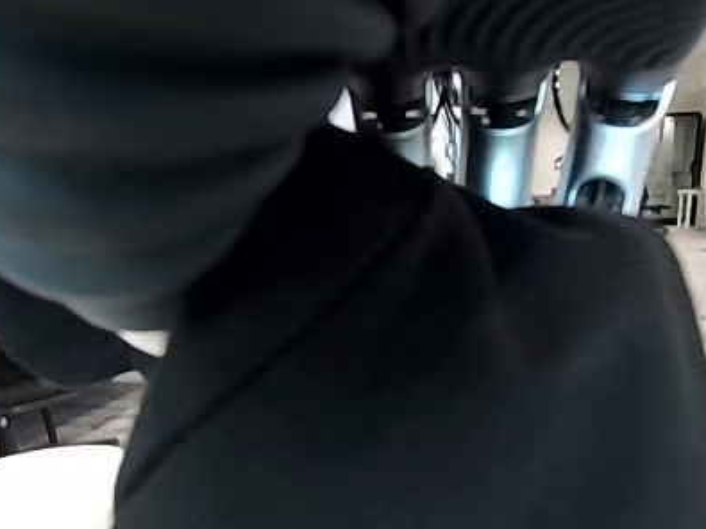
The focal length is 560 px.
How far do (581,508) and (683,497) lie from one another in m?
0.013

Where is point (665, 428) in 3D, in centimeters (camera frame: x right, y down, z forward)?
(3.8, 2.0, 6.3)

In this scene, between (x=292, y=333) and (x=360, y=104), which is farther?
(x=360, y=104)

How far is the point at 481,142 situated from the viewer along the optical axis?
108mm

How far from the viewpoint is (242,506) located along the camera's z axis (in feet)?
0.196

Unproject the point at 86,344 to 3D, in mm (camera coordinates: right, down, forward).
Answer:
(-50, 15, 111)

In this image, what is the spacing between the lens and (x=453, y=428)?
62 millimetres

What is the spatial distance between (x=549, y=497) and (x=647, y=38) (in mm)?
63

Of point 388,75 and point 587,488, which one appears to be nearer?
point 587,488

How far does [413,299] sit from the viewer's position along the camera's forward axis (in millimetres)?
70

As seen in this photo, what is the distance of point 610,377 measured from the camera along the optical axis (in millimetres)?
65

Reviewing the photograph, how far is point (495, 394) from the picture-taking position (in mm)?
63

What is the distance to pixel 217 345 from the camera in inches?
2.71

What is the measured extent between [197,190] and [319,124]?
0.016 meters

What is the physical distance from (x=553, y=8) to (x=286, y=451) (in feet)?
0.209

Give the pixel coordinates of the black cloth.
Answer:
(453, 481)

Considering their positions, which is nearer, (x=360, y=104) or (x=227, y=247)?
(x=227, y=247)

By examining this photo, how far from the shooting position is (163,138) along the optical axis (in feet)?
0.204
